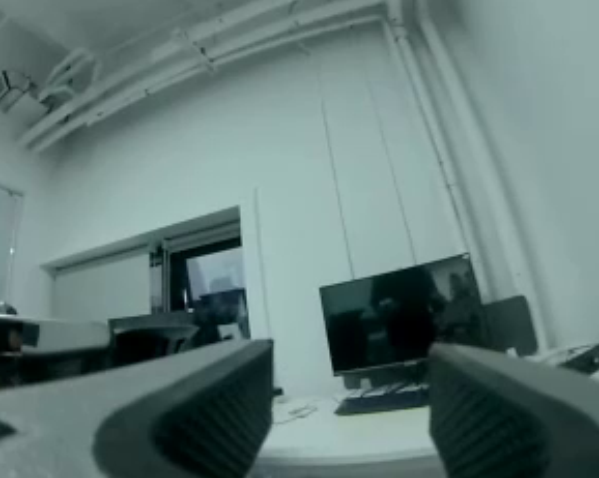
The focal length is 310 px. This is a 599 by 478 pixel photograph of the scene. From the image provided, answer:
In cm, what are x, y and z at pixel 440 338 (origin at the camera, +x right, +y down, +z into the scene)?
(51.5, 38.9, 109.0)

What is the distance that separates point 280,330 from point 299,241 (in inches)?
18.10

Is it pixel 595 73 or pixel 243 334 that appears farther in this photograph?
pixel 243 334

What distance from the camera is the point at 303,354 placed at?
152.6cm

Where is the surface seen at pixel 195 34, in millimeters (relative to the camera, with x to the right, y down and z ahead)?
(-674, -1207, 1656)

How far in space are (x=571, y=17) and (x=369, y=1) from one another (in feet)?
4.04

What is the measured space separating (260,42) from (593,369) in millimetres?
2301

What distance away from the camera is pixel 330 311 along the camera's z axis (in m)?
1.29

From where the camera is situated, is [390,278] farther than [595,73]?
Yes

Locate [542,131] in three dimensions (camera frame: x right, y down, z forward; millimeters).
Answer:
(1039, -450, 1045)

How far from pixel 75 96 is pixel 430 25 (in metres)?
2.61

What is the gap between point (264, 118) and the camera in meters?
1.87

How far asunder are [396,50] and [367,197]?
911 mm

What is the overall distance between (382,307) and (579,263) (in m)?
0.89

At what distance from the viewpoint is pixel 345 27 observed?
1.80 metres

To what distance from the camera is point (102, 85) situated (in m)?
1.95

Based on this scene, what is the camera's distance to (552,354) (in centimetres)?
93.6

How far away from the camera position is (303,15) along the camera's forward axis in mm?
1592

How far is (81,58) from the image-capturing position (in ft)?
6.67

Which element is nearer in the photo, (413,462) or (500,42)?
(413,462)

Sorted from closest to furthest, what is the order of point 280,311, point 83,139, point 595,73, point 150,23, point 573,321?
point 595,73 < point 573,321 < point 280,311 < point 150,23 < point 83,139

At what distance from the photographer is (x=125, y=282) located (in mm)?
2221

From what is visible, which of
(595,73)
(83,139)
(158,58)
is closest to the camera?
(595,73)
